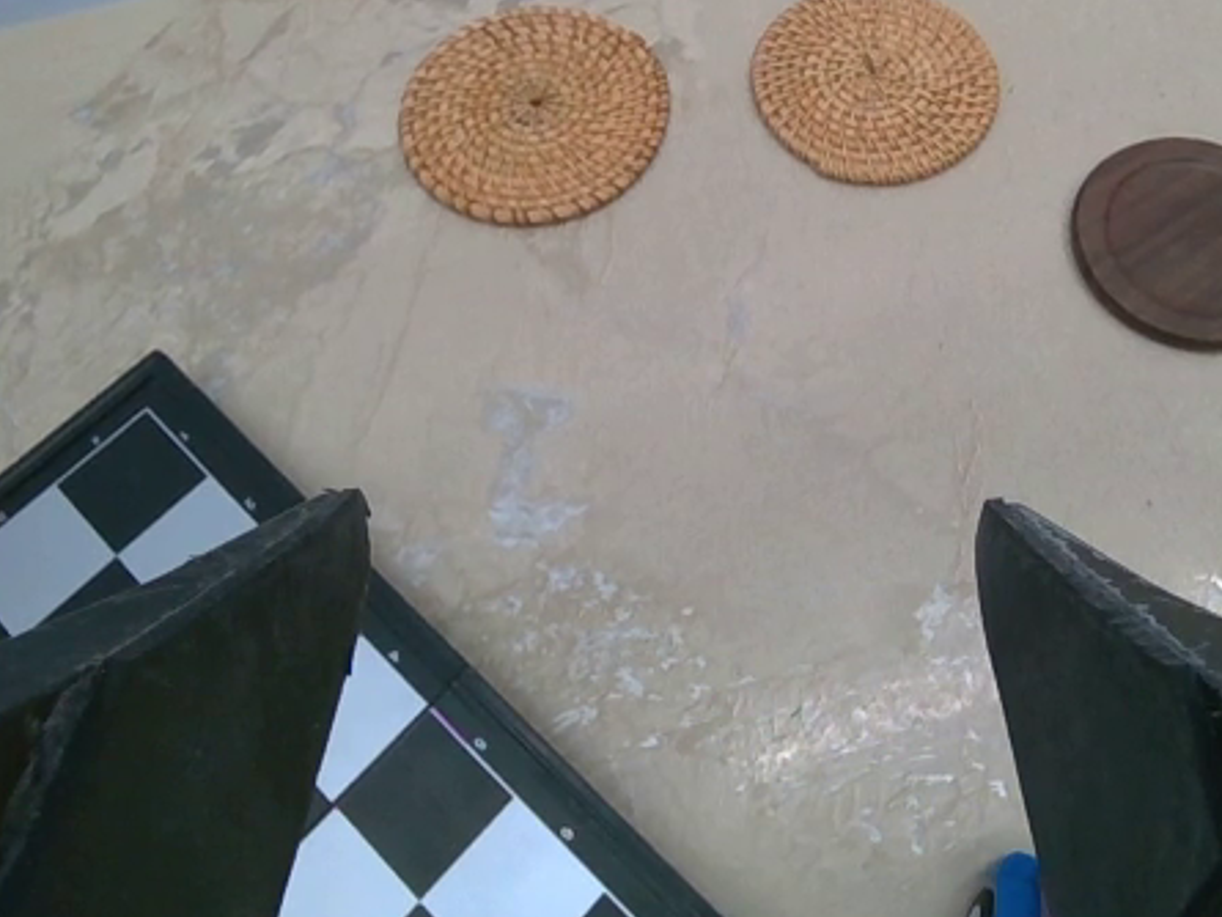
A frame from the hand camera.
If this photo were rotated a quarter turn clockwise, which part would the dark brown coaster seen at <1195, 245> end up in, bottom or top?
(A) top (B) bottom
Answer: B
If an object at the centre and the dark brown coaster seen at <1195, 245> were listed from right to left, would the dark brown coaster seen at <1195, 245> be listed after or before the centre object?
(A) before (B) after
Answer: A
